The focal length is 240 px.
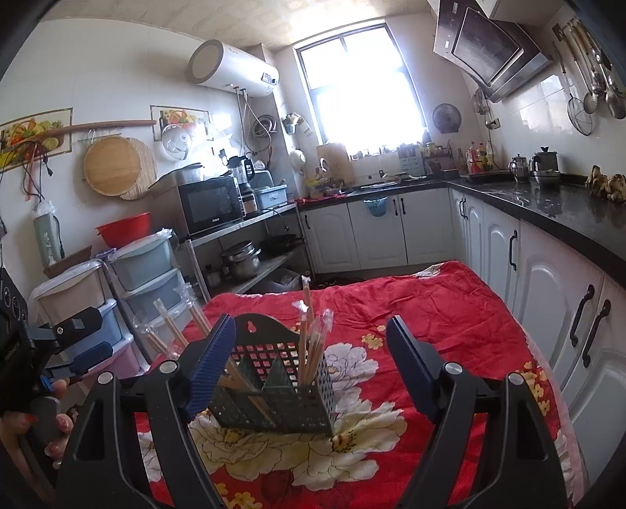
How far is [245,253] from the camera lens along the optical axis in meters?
1.407

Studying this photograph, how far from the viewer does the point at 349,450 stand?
0.214 m

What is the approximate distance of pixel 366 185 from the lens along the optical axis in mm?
2283

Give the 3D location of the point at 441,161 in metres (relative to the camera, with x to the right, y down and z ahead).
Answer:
(1.192, -0.881, 1.833)

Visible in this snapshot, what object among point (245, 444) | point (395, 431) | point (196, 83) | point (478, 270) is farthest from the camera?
point (196, 83)

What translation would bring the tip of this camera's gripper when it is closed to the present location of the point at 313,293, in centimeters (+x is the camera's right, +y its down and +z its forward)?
(0.6, 6.3, 53.0)

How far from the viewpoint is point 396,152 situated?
2.064 meters

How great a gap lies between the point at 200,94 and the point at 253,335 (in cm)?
206.0

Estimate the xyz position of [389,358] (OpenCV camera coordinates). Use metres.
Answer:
(0.127, 0.163, 0.352)

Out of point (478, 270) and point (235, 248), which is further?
point (235, 248)

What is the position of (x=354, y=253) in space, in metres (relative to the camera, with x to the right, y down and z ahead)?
(0.366, -0.036, 2.007)

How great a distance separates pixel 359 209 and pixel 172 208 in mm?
1348

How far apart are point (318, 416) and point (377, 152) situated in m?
2.366

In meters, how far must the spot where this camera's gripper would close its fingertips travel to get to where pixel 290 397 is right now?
0.156

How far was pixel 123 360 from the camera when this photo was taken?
67.9 centimetres

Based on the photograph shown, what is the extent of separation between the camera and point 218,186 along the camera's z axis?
3.960 ft

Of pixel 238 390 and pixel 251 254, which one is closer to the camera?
pixel 238 390

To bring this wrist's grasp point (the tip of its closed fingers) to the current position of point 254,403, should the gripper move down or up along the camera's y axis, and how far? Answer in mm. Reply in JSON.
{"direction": "down", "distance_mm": 138}

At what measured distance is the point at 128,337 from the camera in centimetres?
73.8

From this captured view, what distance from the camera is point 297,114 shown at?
2.262 m

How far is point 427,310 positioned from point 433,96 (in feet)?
7.539

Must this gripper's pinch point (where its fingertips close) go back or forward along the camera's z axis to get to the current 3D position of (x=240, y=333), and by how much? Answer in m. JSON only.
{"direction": "forward", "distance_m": 0.169}

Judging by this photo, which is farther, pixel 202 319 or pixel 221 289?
pixel 221 289

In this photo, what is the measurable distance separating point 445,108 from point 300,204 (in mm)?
1686

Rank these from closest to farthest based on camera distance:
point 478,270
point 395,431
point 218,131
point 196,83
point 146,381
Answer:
point 146,381 → point 395,431 → point 478,270 → point 196,83 → point 218,131

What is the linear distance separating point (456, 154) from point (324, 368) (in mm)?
2274

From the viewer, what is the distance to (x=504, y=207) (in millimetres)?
560
